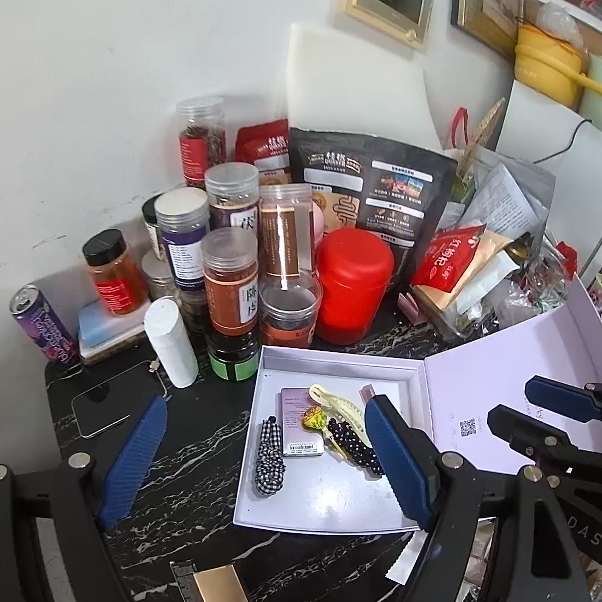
Project the centers of the purple card at 299,420 and the phone onto the image's horizontal axis. Which end of the resulting interval, left or right, comes from the phone?

Left.

If this image were projected onto a thin translucent screen, which side of the red canister would the phone seem to be on, right or left, to someone standing behind the screen?

Right.

In the camera image, which way should you not move to go from the white bottle at 170,339 toward the red canister, right or left?

Left.

To push the purple card at 299,420 away from the white bottle at 170,339, should I put my hand on the right or left side of the purple card at 299,420, as seen from the camera?

Left.

